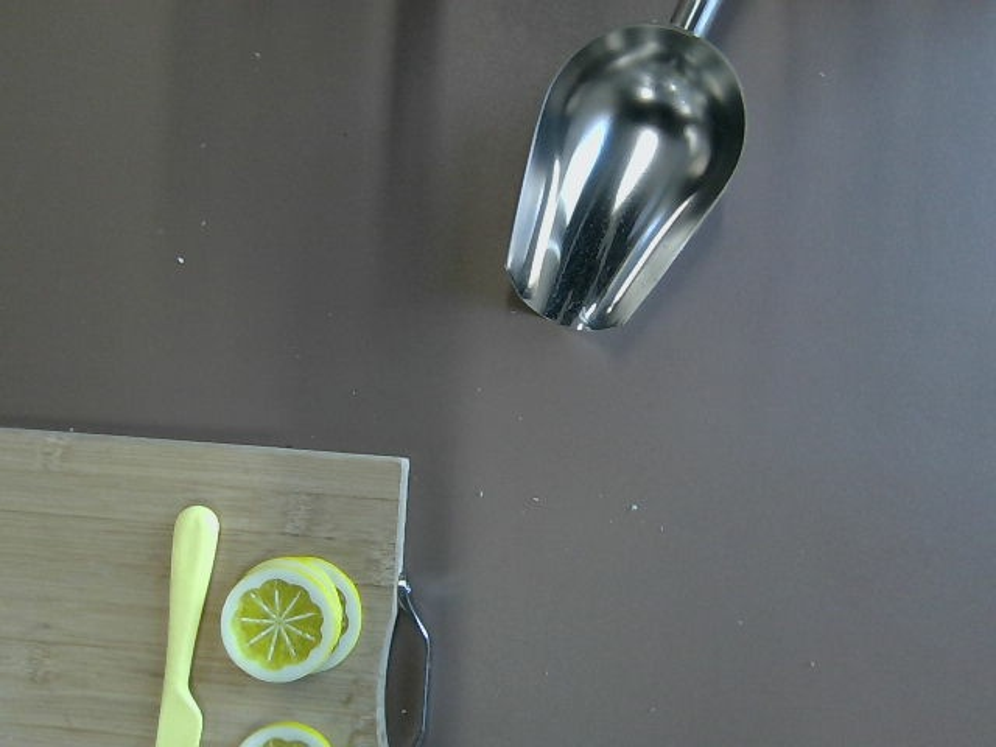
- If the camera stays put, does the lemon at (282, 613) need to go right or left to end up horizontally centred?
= right
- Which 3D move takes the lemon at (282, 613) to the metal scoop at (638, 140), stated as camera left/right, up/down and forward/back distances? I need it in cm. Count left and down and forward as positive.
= (-17.7, -23.4, -0.2)
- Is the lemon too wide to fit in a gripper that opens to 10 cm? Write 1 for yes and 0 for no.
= 0
